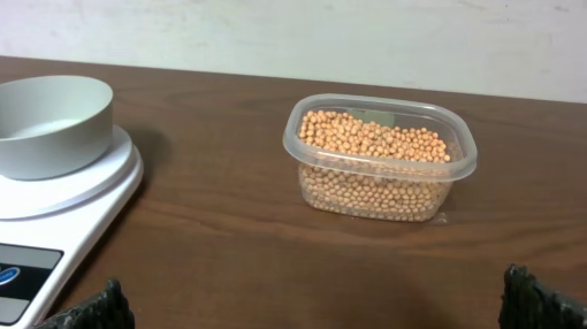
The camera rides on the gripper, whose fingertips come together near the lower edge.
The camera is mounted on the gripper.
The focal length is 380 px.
Is the scale located at (23, 227) still farther away than 30cm along the line the tool tip is pointing? Return a boolean.
false
How far do I shift left or right to line up with the empty-looking bowl located at (30, 124), in cm? Leave out the unit. Use signs: + is left.
26.5
In this picture, how far from the camera is the empty-looking bowl located at (30, 124), in cm? Leave out the unit.
35.1
Relative to my fingertips, how far to the side is the scale located at (23, 227), in cm? Leave out the unit. Positive means left.
21.7
